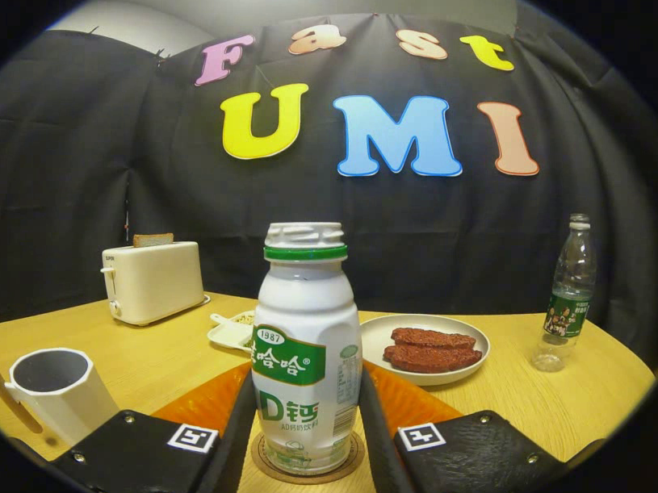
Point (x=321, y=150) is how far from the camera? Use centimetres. 81.6 centimetres
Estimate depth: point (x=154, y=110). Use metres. 1.053 metres
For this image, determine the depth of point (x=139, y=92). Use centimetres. 99.7 centimetres
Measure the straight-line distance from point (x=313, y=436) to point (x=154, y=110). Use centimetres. 168.0 centimetres
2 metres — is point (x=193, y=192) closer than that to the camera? Yes
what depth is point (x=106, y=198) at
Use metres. 0.944 metres
